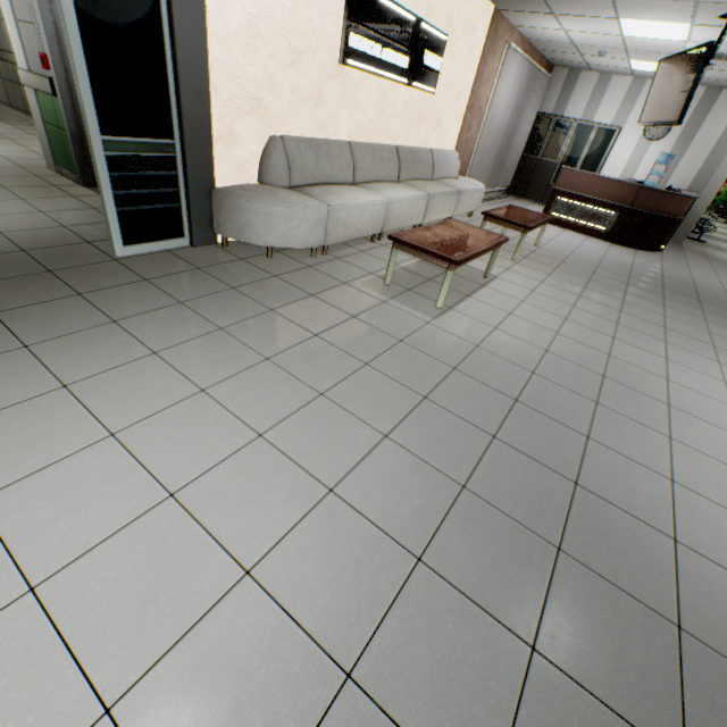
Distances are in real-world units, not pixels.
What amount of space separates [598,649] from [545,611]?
203 mm

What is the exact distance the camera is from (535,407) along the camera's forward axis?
103 inches

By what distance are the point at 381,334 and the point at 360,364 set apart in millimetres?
503

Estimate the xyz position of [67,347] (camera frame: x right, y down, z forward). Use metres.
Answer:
(-1.84, -0.10, 2.26)

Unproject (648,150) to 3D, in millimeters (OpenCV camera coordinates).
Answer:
(7535, -5640, 9625)

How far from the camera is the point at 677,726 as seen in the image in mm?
1255

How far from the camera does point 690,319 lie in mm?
4816

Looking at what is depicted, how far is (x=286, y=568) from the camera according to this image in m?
1.44

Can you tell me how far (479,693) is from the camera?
1.23 metres

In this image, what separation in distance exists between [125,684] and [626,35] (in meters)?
10.00

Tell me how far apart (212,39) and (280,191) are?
128cm

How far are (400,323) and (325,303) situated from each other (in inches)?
28.0

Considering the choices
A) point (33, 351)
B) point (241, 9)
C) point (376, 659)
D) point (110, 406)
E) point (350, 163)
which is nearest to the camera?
point (376, 659)

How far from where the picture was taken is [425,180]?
6.69 meters

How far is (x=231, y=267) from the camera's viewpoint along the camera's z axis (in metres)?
3.62

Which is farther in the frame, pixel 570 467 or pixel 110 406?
pixel 570 467

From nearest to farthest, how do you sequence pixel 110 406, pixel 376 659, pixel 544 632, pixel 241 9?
pixel 376 659 → pixel 544 632 → pixel 110 406 → pixel 241 9

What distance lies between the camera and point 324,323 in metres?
3.06

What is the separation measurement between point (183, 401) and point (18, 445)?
70cm

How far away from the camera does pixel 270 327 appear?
2.85 metres

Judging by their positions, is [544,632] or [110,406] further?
[110,406]

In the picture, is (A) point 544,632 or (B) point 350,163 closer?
(A) point 544,632

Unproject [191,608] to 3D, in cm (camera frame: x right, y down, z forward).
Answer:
(-61, 86, 128)
